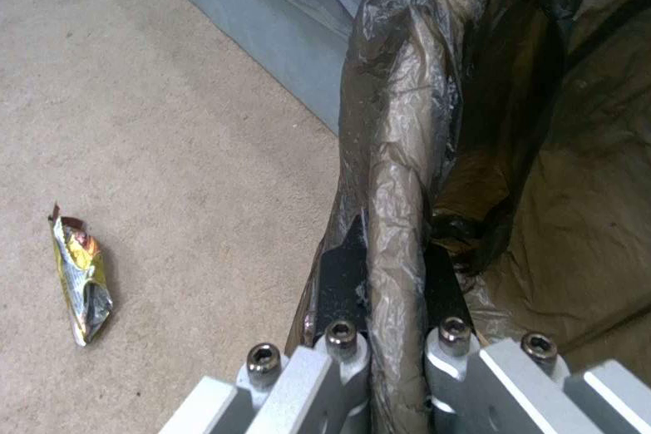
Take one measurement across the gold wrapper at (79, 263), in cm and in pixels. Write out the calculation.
Physical size: about 18.2 cm
Opposite edges: (70, 218), (95, 333)
Size in the image = sqrt((95 - 70)^2 + (333 - 218)^2) = 118 px
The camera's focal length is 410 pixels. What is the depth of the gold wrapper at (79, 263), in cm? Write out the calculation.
Depth = focal length * physical size / size in the image = 410 * 18.2 / 118 = 63.2 cm
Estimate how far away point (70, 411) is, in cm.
50.6
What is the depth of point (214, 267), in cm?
60.8
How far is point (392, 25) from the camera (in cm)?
12.5
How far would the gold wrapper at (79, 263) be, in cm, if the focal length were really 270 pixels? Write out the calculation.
Depth = focal length * physical size / size in the image = 270 * 18.2 / 118 = 41.6 cm
